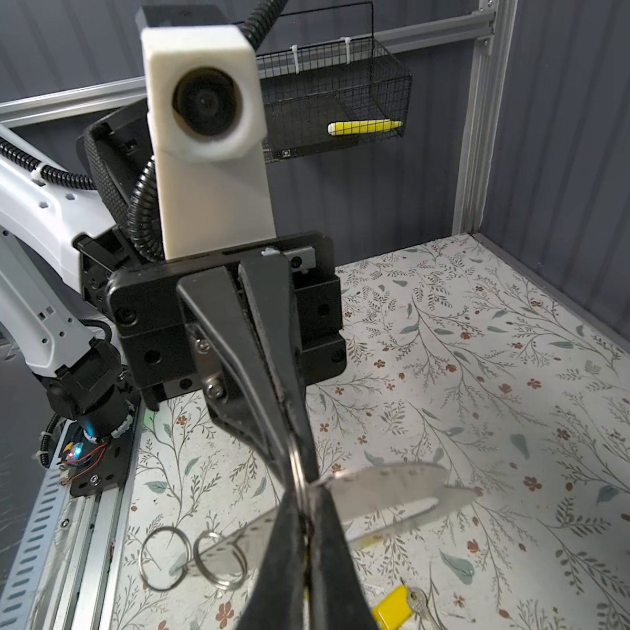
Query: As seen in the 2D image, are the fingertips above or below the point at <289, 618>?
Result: Above.
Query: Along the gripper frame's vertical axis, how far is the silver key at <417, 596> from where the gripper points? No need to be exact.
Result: Down by 29 centimeters.
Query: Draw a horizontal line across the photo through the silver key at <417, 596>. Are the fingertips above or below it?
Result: Above.
